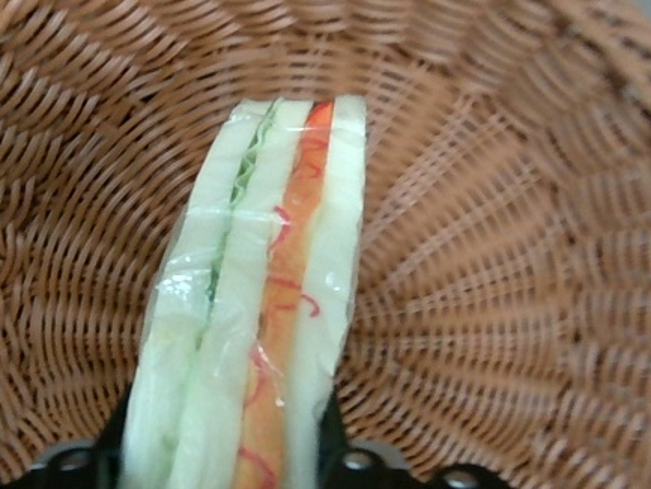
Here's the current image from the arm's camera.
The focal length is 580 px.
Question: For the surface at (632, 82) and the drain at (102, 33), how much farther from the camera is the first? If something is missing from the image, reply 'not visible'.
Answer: not visible

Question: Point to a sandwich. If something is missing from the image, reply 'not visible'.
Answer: (251, 337)

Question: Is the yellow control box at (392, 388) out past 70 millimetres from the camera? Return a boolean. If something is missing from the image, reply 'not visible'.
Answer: not visible

